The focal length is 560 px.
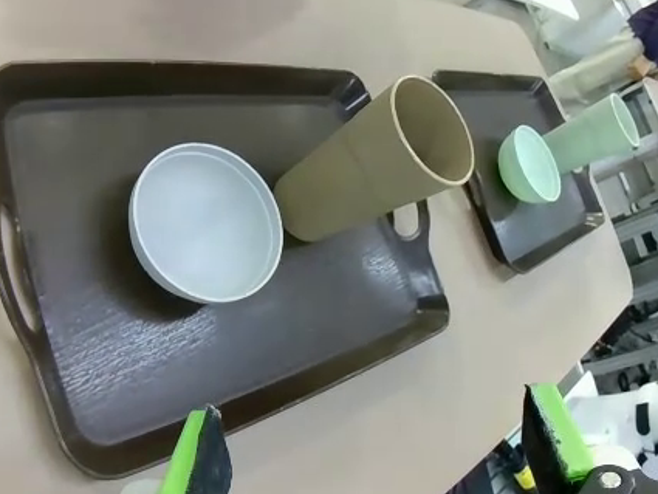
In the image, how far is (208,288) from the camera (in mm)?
407

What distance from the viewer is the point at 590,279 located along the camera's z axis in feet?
3.55

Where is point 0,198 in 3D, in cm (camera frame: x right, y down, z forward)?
(-21.9, -2.9, 33.0)

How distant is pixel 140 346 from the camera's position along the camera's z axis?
37.9 centimetres

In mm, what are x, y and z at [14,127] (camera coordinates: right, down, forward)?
(-227, -83, 355)

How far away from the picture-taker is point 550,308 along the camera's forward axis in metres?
0.92

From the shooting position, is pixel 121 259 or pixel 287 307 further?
pixel 287 307

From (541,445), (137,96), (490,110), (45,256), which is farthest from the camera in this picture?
(490,110)

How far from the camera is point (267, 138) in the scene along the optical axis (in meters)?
0.55

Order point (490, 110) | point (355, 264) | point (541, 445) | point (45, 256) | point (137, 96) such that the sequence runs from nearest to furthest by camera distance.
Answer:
point (541, 445) < point (45, 256) < point (137, 96) < point (355, 264) < point (490, 110)

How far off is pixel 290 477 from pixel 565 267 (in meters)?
0.76

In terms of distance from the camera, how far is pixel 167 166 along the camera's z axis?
1.378 feet

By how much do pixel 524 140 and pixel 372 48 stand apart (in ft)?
0.89

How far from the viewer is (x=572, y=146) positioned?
837 millimetres

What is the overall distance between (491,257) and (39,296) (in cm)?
64.4

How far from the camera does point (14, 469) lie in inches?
11.56

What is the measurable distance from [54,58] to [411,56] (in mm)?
572

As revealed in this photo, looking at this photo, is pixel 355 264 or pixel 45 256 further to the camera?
pixel 355 264

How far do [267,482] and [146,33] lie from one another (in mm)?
406

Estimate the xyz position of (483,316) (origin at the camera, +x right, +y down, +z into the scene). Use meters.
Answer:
(0.215, 0.099, 0.758)

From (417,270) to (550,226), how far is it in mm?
382

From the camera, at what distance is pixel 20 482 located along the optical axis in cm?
29.4

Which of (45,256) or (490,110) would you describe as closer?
(45,256)
